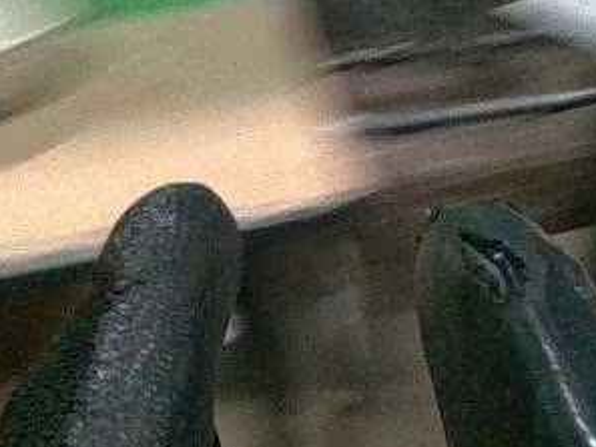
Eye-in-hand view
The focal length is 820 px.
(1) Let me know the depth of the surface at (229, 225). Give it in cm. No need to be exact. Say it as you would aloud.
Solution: nine centimetres
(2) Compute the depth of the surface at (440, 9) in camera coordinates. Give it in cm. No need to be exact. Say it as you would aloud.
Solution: ninety-seven centimetres
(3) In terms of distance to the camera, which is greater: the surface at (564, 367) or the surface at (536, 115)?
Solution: the surface at (536, 115)
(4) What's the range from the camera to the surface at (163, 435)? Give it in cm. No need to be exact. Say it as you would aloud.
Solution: six centimetres
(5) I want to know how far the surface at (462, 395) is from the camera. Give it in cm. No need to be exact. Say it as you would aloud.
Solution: nine centimetres
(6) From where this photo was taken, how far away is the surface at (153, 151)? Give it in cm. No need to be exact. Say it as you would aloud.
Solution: forty-five centimetres
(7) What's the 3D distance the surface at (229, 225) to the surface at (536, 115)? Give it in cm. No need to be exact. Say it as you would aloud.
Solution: eighty-eight centimetres
